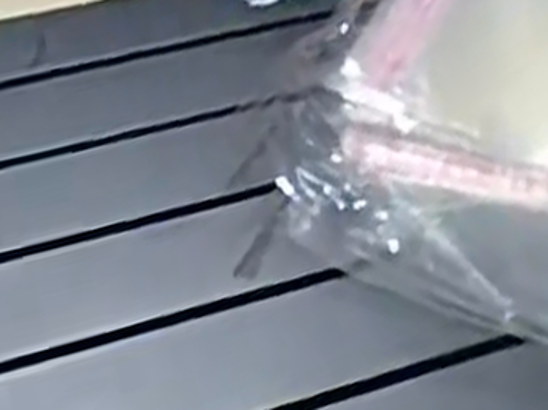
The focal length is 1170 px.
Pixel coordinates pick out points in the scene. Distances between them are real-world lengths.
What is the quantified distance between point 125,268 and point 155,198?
1.65 inches

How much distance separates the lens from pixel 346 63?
546 millimetres

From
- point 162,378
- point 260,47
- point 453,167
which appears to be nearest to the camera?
point 162,378

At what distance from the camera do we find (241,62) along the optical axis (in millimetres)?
576

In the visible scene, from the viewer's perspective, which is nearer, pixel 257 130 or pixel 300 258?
pixel 300 258

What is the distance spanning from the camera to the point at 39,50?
60.2 cm

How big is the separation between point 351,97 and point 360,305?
12.1 cm

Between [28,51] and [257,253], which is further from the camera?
[28,51]

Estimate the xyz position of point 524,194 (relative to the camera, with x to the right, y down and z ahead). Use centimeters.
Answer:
(10.9, -0.4, 50.5)

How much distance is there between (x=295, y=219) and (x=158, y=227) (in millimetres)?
60

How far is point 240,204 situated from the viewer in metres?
0.505

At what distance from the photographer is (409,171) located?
0.506 meters

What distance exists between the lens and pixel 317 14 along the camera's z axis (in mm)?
612

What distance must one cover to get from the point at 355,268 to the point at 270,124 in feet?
0.291

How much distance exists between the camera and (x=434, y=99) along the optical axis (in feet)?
1.739

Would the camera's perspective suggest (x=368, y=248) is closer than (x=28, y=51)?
Yes

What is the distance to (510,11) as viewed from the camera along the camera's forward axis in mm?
577

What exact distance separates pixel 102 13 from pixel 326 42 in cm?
13.4

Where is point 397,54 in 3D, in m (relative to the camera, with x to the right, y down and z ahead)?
(0.058, -0.070, 0.548)

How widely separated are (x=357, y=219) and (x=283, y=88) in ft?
0.307

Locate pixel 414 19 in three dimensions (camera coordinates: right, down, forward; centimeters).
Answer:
(6.8, -9.1, 56.9)

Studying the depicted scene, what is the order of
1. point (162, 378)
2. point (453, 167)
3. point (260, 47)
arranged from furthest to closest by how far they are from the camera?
point (260, 47) → point (453, 167) → point (162, 378)

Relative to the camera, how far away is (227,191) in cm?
51.3
